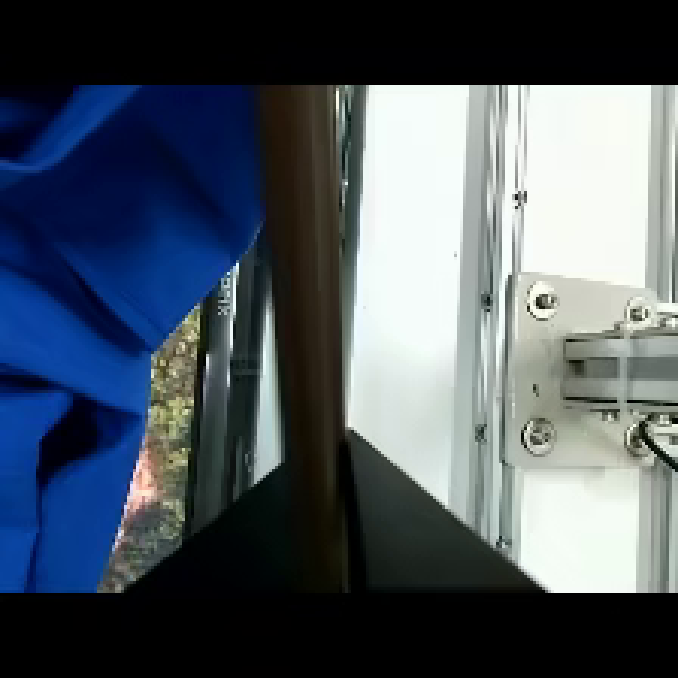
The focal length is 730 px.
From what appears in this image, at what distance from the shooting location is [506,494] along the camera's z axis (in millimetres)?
368

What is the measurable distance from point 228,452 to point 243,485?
0.017 metres

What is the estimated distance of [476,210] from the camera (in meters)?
0.381

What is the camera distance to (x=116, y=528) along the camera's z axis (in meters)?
0.266

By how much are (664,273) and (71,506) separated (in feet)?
1.160

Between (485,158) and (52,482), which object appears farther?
(485,158)

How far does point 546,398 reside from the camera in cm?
37.3

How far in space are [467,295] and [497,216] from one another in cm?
4.5

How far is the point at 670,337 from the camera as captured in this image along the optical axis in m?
0.318

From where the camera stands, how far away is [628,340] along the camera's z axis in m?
0.338

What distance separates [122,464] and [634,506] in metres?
0.301

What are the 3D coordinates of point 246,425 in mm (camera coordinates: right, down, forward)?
(-32, 34, 331)

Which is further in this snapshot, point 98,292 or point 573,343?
point 573,343

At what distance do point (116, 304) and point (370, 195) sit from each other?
6.01 inches

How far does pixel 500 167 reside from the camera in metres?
0.384

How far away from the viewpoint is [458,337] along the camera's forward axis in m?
0.375

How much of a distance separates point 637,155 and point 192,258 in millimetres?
293

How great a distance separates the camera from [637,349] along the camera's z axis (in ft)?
1.092

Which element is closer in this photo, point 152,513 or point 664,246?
point 152,513

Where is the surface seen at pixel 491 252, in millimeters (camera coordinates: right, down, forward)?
(91, -51, 380)

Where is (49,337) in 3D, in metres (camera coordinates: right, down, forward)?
(-0.090, -0.004, 0.247)
